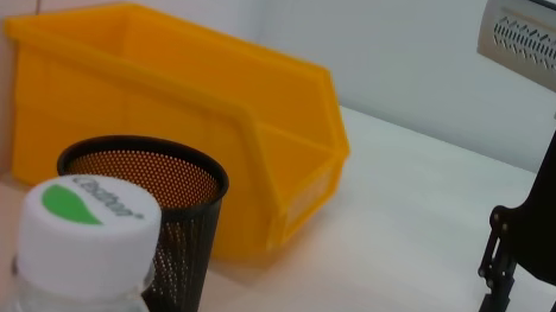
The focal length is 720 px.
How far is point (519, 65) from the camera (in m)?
0.426
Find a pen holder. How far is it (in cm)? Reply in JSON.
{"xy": [181, 176], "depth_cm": 40.6}
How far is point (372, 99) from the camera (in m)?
0.907
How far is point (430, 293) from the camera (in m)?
0.530
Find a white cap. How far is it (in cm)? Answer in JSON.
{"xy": [88, 231], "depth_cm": 16.7}
